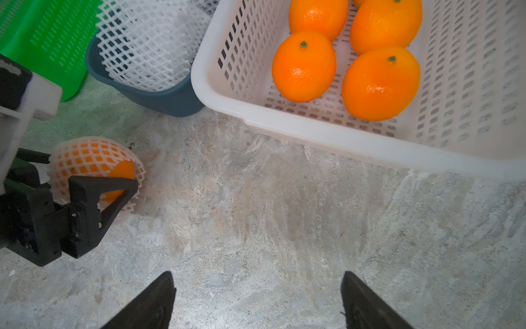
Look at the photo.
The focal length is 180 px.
For avoiding the bare orange at column 382, row 77, which lateral direction is correct for the gripper?

left

If the robot picked up the green basket at column 48, row 30, would it need to carry it left or right to reach the white basket at column 459, row 130?

right

Which direction must the blue-grey bin at column 176, row 102 be moved, horizontally, to be centred in the photograph?

right

to bring the green basket at column 48, row 30 to the white basket at column 459, row 130, closer to camera or farther from camera?

closer

Would the fingertips move past the bare orange at column 382, row 77 with the gripper advancing 8cm?

nope

